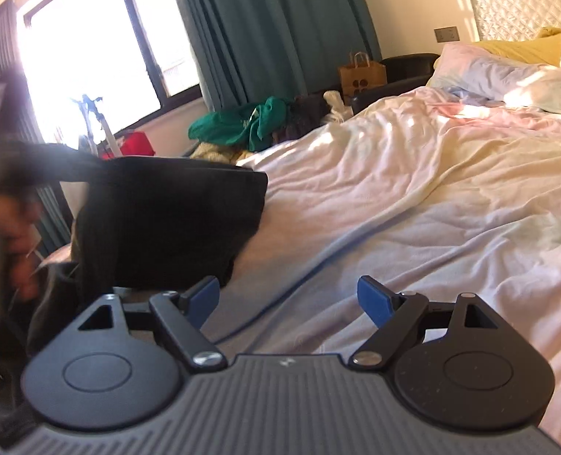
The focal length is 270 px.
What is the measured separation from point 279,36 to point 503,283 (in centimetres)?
178.6

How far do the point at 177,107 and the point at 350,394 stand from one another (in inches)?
75.66

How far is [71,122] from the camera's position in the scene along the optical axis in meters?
1.404

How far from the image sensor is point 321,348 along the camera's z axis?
19.5 centimetres

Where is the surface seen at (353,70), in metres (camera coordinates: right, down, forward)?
(0.443, -0.971, 1.438)

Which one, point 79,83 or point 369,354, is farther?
point 79,83

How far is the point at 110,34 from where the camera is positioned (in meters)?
1.268

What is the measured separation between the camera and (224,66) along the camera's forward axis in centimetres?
140.6

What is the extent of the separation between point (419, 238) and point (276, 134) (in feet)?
3.771

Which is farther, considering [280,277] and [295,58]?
[295,58]

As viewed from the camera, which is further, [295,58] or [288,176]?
[295,58]

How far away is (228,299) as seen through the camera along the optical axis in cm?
27.9

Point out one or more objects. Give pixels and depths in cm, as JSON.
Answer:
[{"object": "bedcover", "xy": [412, 208], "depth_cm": 31.3}, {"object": "brown paper bag", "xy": [361, 76], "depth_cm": 144.4}]

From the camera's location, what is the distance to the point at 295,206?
0.414 metres

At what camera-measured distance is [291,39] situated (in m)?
1.426

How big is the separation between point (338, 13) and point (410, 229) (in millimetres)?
1959

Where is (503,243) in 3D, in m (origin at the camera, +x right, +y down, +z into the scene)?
(0.225, 0.019, 0.208)

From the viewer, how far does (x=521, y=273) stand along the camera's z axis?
0.562ft
